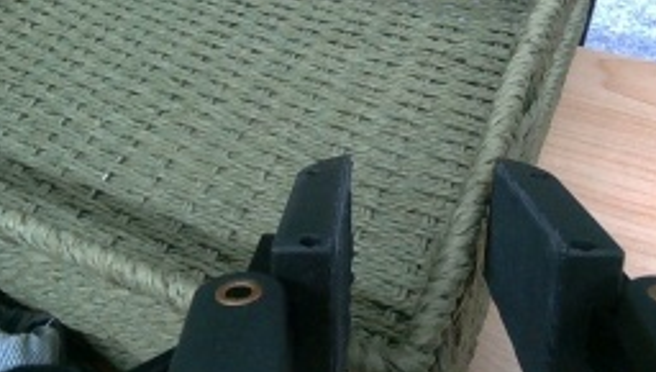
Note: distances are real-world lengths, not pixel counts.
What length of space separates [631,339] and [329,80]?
23.5 cm

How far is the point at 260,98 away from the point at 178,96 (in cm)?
4.5

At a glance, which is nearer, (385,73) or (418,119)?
(418,119)

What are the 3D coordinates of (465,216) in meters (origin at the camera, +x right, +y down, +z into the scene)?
(0.027, 0.006, 0.109)

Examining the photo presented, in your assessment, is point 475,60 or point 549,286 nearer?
point 549,286

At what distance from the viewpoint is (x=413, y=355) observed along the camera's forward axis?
0.09 m

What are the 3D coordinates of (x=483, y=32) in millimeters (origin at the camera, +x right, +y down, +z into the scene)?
(82, -81, 287)

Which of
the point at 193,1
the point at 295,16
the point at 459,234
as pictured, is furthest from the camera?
the point at 193,1

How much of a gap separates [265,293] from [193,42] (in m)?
0.28

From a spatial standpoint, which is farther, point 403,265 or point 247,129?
point 247,129

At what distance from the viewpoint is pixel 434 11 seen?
0.30 m

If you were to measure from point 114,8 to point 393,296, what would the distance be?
257 millimetres

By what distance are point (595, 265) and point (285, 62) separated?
24.6 centimetres

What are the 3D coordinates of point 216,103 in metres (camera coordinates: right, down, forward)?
(-0.056, -0.042, 0.289)

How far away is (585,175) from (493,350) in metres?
0.09

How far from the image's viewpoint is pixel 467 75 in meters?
0.27

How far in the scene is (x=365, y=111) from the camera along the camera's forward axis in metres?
0.27

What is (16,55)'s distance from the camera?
0.34 metres

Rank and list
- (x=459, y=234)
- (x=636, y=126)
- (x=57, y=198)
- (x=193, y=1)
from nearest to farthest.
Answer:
(x=459, y=234)
(x=636, y=126)
(x=57, y=198)
(x=193, y=1)

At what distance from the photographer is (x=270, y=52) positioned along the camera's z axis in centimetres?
30.5

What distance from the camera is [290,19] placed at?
31.8 centimetres

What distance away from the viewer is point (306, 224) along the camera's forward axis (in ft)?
0.27

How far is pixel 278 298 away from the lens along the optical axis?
0.07 m
